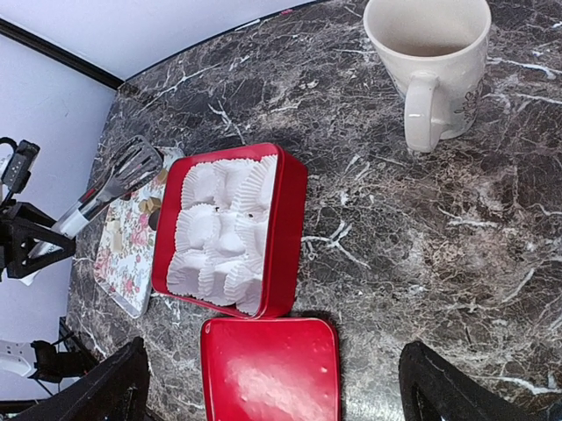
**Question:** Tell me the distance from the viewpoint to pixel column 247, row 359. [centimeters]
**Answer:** 33.0 centimeters.

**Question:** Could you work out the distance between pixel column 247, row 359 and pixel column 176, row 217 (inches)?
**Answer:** 8.3 inches.

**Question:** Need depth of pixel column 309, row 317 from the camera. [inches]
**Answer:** 11.9 inches.

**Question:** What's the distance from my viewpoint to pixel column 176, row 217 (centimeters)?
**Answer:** 40.8 centimeters.

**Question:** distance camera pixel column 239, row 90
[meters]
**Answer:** 0.445 meters.

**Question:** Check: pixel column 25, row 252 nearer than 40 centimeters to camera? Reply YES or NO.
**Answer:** YES.

